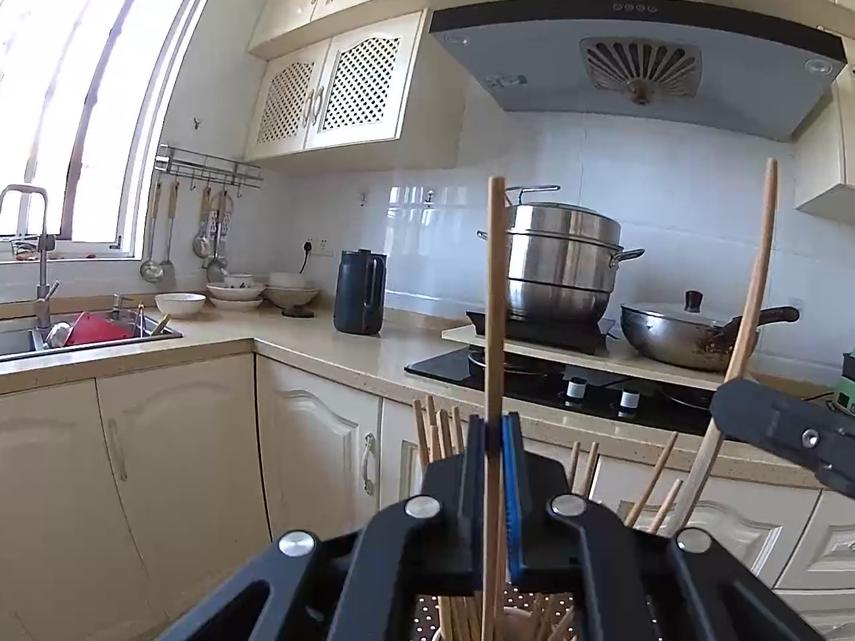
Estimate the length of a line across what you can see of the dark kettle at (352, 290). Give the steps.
Actual size ≈ 13.4 cm
Edge pixels: (336, 289), (384, 293)
Size in the image = √((384 − 336)² + (293 − 289)²) = 48 px
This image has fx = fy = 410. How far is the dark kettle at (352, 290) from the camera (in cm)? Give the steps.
Depth = focal length × actual size ÷ size in the image = 410 × 13.4 ÷ 48 = 114.5 cm
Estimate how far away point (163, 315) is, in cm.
85.1
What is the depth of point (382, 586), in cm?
5.5
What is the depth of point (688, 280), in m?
1.031
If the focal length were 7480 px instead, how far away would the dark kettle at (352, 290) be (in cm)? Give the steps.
Depth = focal length × actual size ÷ size in the image = 7480 × 13.4 ÷ 48 = 2088.2 cm
